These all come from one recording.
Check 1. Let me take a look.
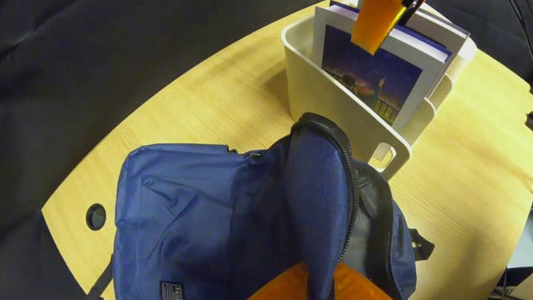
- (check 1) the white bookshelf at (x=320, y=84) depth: 29cm
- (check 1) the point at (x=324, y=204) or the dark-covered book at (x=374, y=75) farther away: the dark-covered book at (x=374, y=75)
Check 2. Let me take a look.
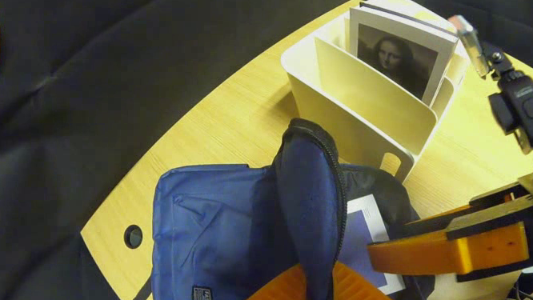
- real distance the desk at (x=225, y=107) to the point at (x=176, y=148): 14cm
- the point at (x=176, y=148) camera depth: 49cm
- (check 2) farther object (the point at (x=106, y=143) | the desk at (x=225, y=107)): the desk at (x=225, y=107)
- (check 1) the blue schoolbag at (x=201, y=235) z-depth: 29cm
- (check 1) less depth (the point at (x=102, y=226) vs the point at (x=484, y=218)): the point at (x=484, y=218)
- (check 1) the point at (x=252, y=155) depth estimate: 34cm
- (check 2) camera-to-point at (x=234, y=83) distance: 54cm
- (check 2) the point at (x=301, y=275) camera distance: 12cm
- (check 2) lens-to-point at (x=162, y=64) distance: 41cm
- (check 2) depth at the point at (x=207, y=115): 51cm
